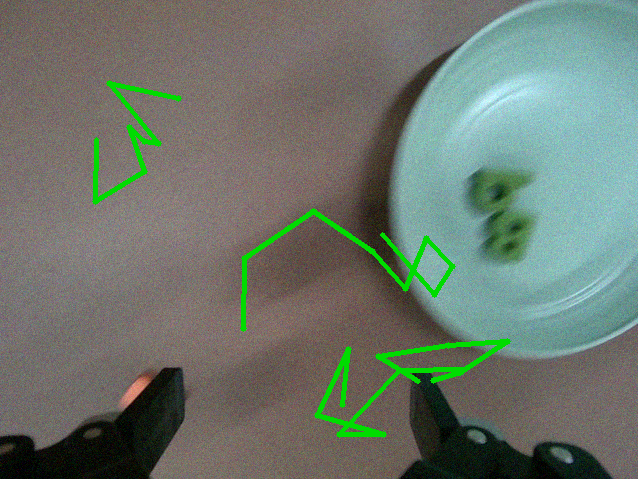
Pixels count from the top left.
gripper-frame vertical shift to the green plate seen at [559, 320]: up 0.6 centimeters
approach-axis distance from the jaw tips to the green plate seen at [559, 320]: 8.1 centimeters
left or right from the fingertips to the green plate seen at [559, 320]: right
